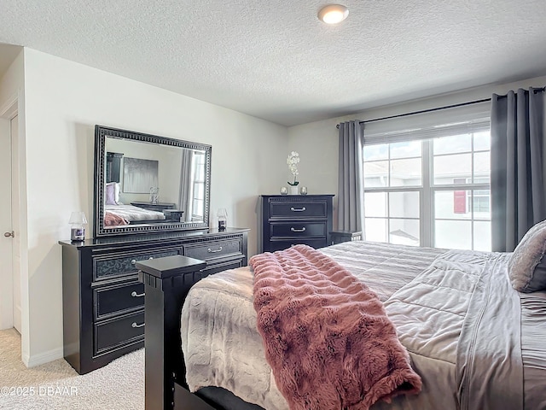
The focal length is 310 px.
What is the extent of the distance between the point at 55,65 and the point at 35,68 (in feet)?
0.48

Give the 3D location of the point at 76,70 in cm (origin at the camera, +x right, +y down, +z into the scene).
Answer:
(-164, -112, 254)

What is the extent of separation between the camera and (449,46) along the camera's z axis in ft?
7.48

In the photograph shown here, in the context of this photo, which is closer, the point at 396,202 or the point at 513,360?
the point at 513,360

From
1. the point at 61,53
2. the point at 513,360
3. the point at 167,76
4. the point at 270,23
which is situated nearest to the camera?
the point at 513,360

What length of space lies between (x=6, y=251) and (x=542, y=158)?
5140mm

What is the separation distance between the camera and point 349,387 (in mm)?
828

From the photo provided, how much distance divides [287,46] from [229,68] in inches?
24.4

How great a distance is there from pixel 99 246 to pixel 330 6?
7.34 feet

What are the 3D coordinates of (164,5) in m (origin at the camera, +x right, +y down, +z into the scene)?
(-0.64, -1.17, 1.79)

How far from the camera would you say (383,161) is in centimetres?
397

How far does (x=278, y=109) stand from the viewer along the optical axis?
12.7 ft

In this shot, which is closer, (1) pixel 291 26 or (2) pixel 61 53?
(1) pixel 291 26

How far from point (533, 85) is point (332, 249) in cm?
254

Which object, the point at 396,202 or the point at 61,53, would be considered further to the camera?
the point at 396,202

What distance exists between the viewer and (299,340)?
96 cm

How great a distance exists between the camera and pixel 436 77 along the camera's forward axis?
2.87 meters

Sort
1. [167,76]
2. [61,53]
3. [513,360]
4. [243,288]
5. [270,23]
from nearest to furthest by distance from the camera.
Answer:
[513,360]
[243,288]
[270,23]
[61,53]
[167,76]

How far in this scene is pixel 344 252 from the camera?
226 cm

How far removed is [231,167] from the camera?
3875 mm

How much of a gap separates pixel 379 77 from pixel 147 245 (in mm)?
2577

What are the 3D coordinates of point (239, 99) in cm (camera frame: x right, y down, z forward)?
(-38, -120, 346)

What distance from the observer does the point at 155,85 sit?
3039mm
